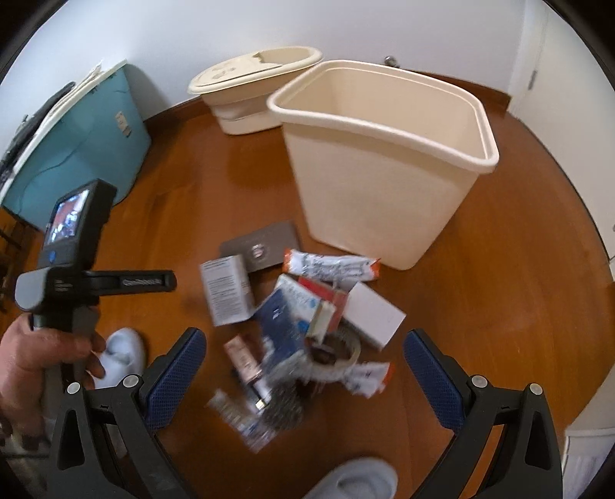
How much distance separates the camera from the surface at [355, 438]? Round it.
Approx. 29 cm.

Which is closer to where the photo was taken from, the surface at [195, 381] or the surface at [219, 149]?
The surface at [195, 381].

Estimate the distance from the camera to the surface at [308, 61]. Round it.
Approx. 43 cm.

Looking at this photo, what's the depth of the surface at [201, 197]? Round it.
Approx. 53 cm.

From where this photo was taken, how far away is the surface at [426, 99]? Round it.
Approx. 26 cm.

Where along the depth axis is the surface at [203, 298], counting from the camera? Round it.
Approx. 41 cm.

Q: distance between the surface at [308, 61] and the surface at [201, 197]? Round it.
Approx. 44 cm.

